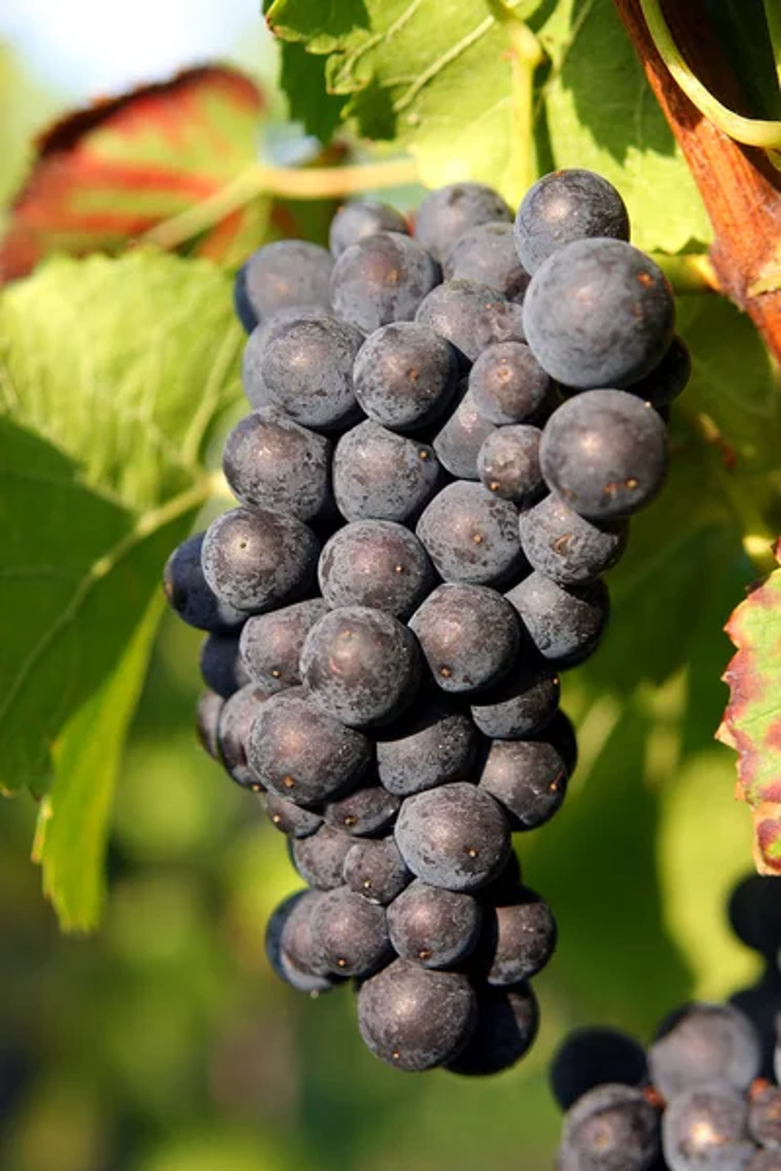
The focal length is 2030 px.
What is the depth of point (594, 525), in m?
0.25
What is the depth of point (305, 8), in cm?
28.2
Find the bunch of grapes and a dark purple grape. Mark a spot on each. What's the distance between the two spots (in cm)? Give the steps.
Bunch of grapes: at (424, 584), depth ≈ 25.7 cm
Dark purple grape: at (598, 315), depth ≈ 23.8 cm
Gap across the image ≈ 3.7 cm
Depth gap = 25.7 - 23.8 = 1.9 cm
Straight-line distance = √(gap across the image² + depth gap²) = √(3.7² + 1.9²) = 4.2 cm
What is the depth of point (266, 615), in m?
0.26
